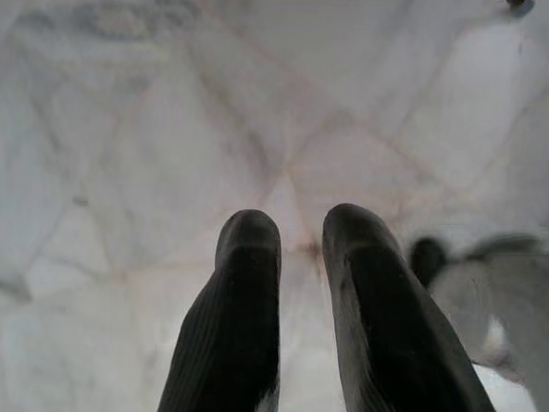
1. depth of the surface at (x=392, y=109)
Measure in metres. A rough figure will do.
approximately 0.64m
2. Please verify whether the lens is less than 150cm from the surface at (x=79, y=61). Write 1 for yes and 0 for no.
1
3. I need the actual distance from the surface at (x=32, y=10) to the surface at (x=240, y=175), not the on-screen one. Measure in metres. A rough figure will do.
approximately 0.65m
